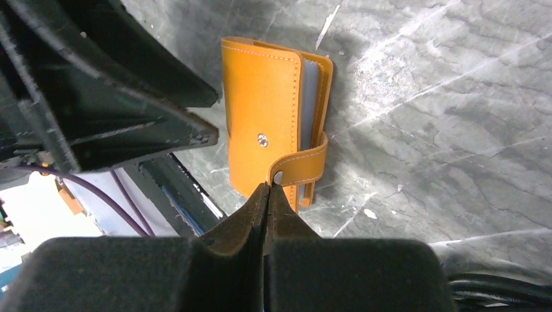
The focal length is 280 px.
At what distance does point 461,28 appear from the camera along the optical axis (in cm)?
11.2

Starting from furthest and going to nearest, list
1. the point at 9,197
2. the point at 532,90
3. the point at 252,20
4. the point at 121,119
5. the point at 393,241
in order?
the point at 9,197 > the point at 252,20 > the point at 121,119 > the point at 532,90 > the point at 393,241

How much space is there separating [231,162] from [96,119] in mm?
84

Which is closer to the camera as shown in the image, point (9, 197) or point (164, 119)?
point (164, 119)

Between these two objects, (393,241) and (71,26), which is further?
(71,26)

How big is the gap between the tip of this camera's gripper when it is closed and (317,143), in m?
0.04

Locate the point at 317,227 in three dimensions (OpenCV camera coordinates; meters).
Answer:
(0.027, 0.054, 0.209)

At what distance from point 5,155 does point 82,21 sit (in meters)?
0.09

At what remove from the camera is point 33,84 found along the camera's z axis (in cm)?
11.9

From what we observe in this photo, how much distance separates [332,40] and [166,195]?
28.8cm

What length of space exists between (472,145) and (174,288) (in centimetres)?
13.7

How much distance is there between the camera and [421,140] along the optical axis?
5.44 inches

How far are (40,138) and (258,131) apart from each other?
10.8cm

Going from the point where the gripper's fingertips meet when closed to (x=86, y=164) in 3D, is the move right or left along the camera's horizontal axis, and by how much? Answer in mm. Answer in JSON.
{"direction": "left", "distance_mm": 102}

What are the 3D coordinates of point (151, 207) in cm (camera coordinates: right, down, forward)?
(-19.1, 7.7, 41.4)

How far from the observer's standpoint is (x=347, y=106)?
0.513 ft

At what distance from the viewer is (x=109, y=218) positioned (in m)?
0.63

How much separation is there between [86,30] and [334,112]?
0.16m

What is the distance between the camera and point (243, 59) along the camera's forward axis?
0.504 feet

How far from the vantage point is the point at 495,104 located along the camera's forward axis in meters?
0.11

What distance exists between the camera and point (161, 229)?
42.1 centimetres

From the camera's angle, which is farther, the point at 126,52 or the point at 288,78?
the point at 126,52

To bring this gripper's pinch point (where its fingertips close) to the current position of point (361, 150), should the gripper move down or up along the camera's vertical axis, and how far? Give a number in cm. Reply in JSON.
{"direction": "up", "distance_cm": 2.1}

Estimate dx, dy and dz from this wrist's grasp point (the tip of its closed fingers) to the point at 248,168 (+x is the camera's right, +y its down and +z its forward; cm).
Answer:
(-1.6, -1.0, 3.6)

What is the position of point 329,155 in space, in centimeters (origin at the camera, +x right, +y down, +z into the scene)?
(3.0, 0.0, 17.7)

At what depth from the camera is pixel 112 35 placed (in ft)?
0.57

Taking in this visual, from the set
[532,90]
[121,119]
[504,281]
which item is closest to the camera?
[532,90]
